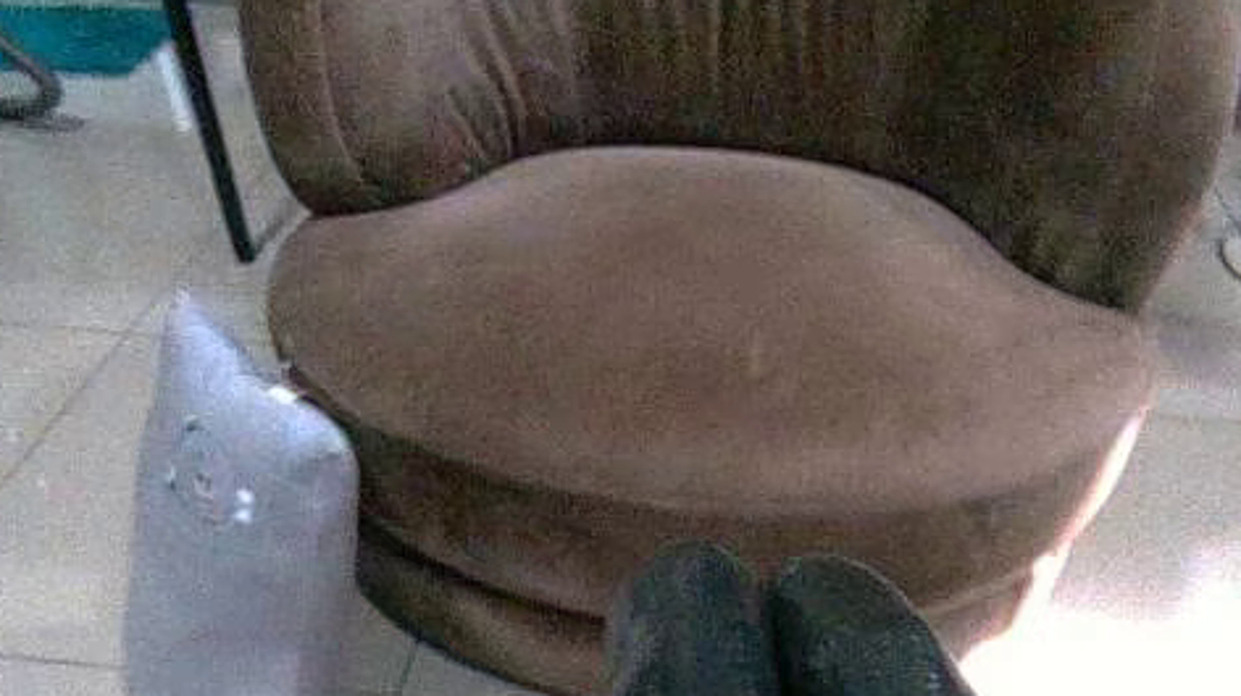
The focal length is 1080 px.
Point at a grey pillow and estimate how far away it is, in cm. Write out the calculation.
Pixel: (240, 594)
Edges: (131, 550), (354, 569)
Apparent size = √((354 - 131)² + (569 - 550)²) = 224 px
Physical size ≈ 17.7 cm
Depth = focal length × physical size / apparent size = 1080 × 17.7 / 224 = 85.3 cm
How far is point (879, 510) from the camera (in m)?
0.729
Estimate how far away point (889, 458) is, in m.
0.717
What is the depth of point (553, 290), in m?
0.809
